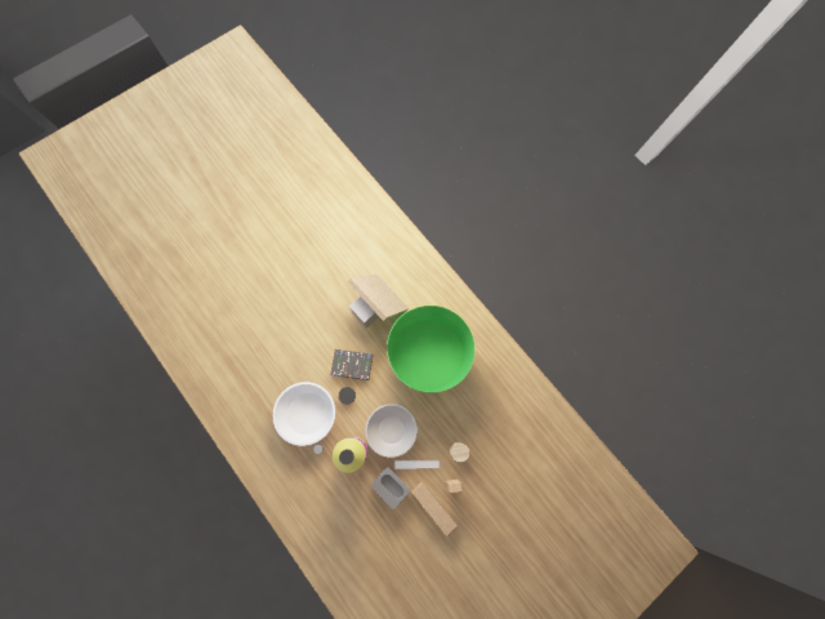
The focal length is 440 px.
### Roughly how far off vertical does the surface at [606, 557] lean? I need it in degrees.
roughly 90°

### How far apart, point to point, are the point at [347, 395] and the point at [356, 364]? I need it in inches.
roughly 3 inches

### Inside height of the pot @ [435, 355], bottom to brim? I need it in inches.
roughly 4 inches

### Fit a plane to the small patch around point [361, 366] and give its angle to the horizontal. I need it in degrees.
roughly 0°

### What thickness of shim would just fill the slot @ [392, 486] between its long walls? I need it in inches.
roughly 1 inch

